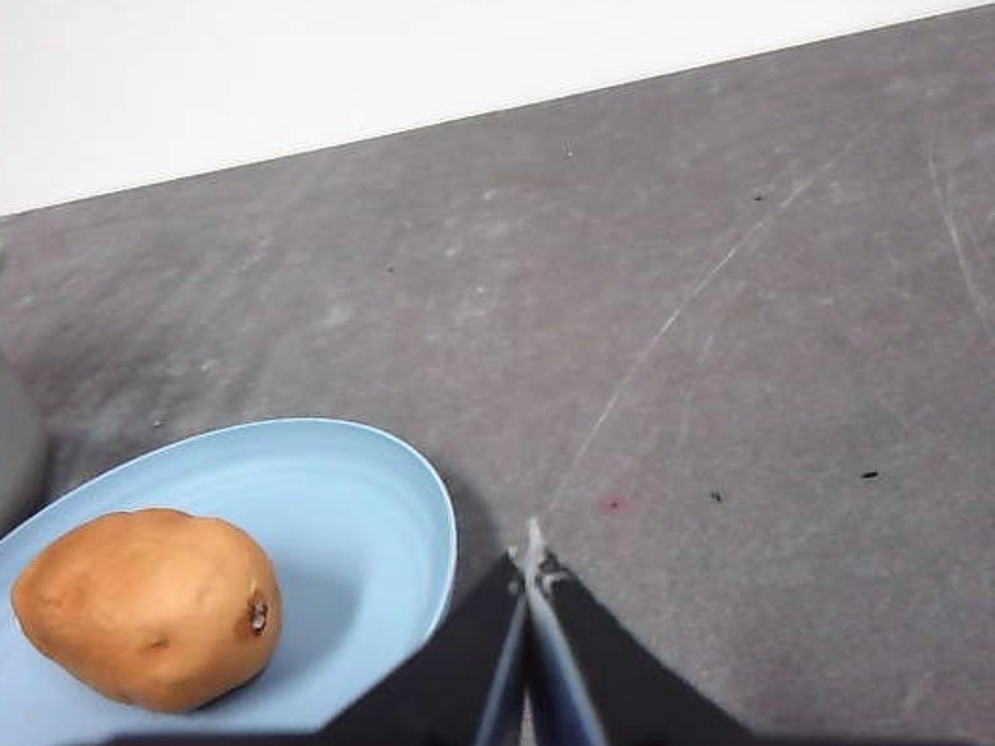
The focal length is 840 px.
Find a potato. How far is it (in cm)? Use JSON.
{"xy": [148, 604], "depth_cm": 23.9}
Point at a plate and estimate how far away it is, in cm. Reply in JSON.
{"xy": [355, 505], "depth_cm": 33.1}
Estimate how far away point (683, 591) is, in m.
0.27
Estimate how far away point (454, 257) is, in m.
0.51
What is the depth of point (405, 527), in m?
0.31
